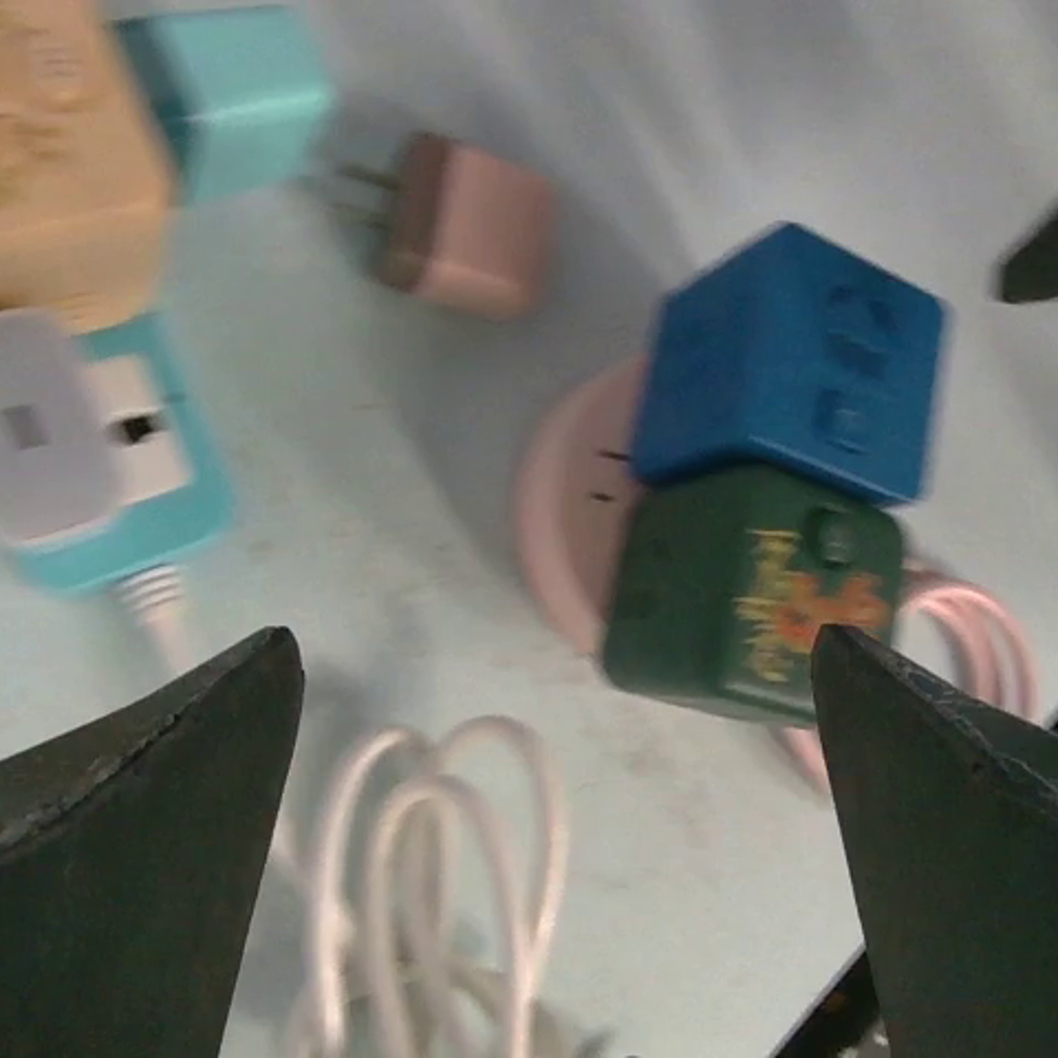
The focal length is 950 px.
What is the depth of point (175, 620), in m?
0.24
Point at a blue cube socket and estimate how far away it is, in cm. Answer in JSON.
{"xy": [794, 364], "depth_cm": 23.0}
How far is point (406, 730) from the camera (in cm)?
25.4
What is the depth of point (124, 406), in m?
0.22
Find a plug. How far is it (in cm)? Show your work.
Location: (463, 254)
Opposite edges: (420, 295), (469, 147)
Apparent span = √((469 − 420)² + (295 − 147)²) = 156 px
Real span ≈ 4.4 cm
Distance from the camera = focal length × real span / apparent span = 950 × 4.4 / 156 = 26.8 cm
